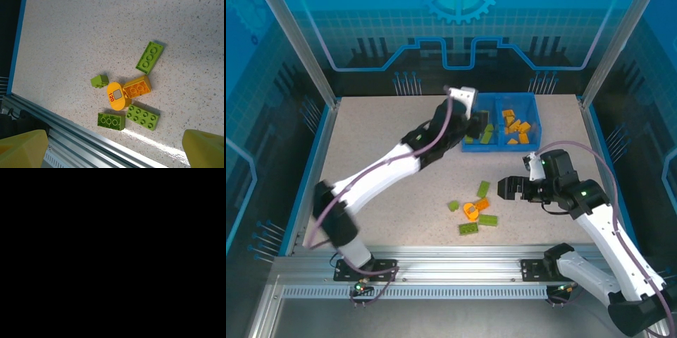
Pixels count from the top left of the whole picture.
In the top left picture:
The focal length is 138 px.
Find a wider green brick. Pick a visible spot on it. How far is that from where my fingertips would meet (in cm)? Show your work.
Where the fingertips would meet: pixel (114, 136), depth ≈ 9.3 cm
Wider green brick: pixel (142, 117), depth ≈ 27.4 cm
Forward = object depth - fingertip depth = 27.4 - 9.3 = 18.1 cm
Right of the fingertips ≈ 5.9 cm
Down from the fingertips ≈ 2.9 cm
Straight-line distance = sqrt(forward^2 + right^2 + down^2) = sqrt(18.1^2 + 5.9^2 + 2.9^2) = 19.3 cm
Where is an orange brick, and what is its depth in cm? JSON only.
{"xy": [137, 88], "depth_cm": 27.7}
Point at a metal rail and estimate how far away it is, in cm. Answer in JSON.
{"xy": [70, 140], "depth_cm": 40.9}
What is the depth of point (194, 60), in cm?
24.9
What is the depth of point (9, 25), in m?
0.659
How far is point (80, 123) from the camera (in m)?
0.389
